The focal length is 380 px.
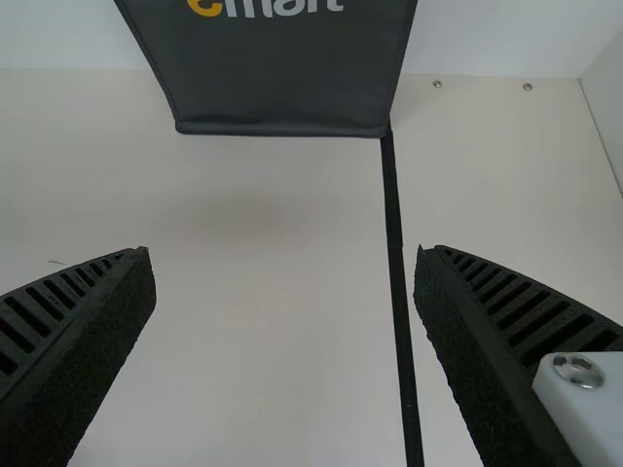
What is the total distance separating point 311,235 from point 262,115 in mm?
180

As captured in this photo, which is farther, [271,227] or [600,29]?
[600,29]

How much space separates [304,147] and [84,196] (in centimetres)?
29.7

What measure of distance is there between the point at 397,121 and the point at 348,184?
0.132 meters

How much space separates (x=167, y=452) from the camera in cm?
37.4

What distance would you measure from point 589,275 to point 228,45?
50.1 centimetres

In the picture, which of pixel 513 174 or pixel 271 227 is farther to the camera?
pixel 513 174

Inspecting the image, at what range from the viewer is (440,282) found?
0.096 m

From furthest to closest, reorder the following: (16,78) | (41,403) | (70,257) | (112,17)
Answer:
(16,78)
(112,17)
(70,257)
(41,403)

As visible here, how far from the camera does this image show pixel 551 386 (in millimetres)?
61

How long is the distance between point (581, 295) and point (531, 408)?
0.481m

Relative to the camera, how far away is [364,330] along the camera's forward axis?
42.7 cm

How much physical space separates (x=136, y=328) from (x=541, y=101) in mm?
653

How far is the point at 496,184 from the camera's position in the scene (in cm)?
51.0

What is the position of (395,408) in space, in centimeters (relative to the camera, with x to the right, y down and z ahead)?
(8.6, 18.2, 39.4)

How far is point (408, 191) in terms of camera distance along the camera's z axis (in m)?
0.504

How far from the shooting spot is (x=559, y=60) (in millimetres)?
569

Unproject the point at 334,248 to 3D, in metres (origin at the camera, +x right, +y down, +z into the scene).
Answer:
(0.027, 0.019, 0.468)

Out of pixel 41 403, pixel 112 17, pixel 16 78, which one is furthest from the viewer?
pixel 16 78

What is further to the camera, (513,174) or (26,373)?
(513,174)

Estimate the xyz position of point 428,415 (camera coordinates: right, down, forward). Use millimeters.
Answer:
(120, 189, 391)

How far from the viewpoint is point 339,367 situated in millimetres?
410

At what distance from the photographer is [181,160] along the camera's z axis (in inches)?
20.44
